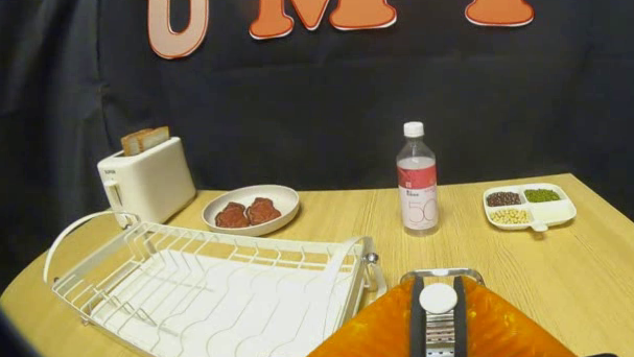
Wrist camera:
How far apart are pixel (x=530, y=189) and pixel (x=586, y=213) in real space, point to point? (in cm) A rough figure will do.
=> Around 12 centimetres.
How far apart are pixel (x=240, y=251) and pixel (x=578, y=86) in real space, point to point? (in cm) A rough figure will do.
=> Around 76 centimetres.
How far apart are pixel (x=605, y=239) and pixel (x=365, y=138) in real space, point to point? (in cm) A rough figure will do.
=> Around 53 centimetres.
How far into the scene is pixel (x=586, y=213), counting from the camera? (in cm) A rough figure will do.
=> Close to 41 centimetres.
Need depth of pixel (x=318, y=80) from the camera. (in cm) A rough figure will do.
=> Roughly 72 centimetres.
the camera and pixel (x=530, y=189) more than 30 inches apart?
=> no
